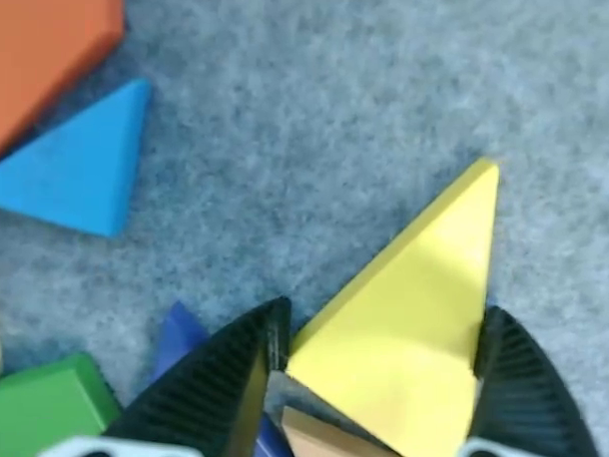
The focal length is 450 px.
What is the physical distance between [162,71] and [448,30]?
2.37 inches

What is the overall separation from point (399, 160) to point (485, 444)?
0.193 feet

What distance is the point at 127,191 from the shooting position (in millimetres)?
101

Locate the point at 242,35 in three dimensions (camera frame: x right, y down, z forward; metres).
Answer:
(-0.013, -0.040, 0.093)

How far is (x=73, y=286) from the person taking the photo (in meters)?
0.116

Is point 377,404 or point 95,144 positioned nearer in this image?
point 95,144

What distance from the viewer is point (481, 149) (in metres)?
0.100

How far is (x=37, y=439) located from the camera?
0.402 ft

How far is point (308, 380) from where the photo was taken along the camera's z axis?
0.374 ft

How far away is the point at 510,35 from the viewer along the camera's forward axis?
0.091 m

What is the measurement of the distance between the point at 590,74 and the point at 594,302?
0.056 metres

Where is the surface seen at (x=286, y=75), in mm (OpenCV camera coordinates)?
(-4, -32, 96)

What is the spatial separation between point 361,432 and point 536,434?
0.062 meters

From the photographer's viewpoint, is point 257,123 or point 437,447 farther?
point 437,447

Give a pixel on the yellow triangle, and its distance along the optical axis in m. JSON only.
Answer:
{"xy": [418, 327], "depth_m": 0.108}

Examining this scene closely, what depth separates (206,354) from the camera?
9.7 cm

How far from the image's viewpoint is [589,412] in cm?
12.5

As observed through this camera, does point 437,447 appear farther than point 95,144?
Yes
